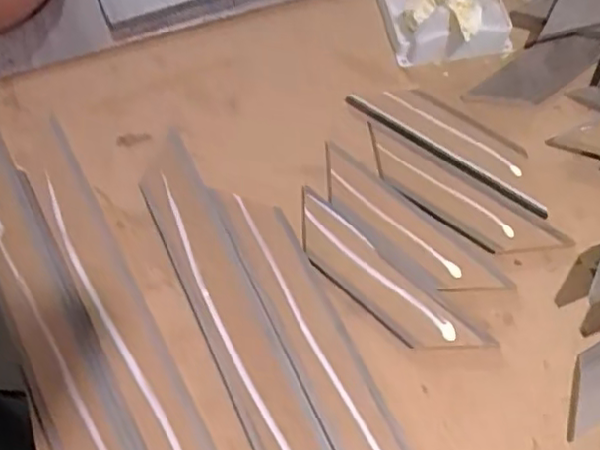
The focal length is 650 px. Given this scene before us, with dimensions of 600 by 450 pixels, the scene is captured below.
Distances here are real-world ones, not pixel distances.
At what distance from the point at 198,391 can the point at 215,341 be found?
0.124 ft

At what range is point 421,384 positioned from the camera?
0.45 metres

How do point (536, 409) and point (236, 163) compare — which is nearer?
point (536, 409)

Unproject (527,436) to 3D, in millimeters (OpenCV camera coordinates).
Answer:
(156, 145, 433)

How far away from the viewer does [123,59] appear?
1.863 feet

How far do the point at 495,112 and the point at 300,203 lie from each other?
0.19 meters

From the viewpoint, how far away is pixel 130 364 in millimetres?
458

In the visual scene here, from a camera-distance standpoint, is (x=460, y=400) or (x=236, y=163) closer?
(x=460, y=400)

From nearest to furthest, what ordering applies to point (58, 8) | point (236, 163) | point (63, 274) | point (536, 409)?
point (536, 409) → point (63, 274) → point (236, 163) → point (58, 8)

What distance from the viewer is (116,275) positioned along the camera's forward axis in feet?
1.61

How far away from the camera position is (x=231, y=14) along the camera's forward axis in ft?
1.93

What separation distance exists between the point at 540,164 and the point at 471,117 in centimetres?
7.0

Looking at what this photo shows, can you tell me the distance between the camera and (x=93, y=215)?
51.6 cm

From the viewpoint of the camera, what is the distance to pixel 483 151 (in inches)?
21.03

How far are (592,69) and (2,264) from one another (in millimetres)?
518

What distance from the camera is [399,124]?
0.55 meters

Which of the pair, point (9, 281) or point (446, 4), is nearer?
point (9, 281)

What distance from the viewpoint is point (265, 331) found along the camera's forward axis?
47.2 cm

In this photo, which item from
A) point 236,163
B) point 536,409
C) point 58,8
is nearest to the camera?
point 536,409

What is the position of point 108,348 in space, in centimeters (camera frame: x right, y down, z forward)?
(-13.5, 8.7, 46.4)

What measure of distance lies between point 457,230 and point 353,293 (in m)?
0.10

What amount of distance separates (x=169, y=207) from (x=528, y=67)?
1.117ft

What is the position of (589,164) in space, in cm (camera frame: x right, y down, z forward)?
(24.1, -5.0, 52.8)
